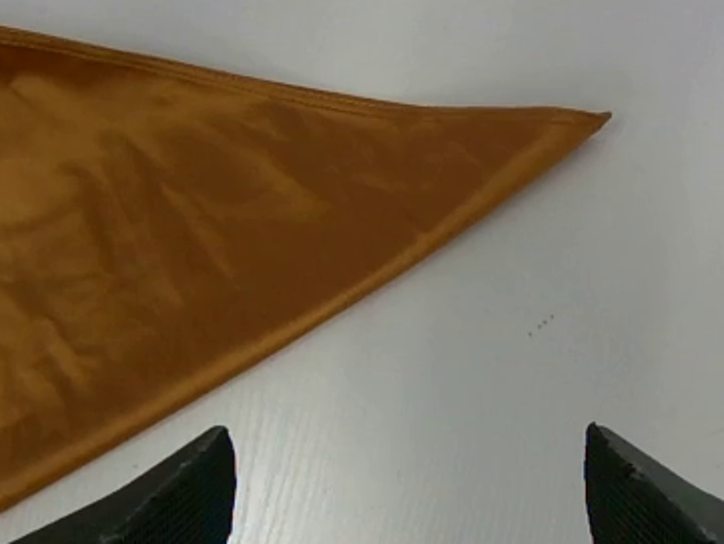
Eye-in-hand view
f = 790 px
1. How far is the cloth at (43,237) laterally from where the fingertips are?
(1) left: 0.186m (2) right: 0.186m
(1) left: 0.186m
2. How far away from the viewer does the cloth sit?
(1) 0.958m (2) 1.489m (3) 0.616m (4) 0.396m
(4) 0.396m
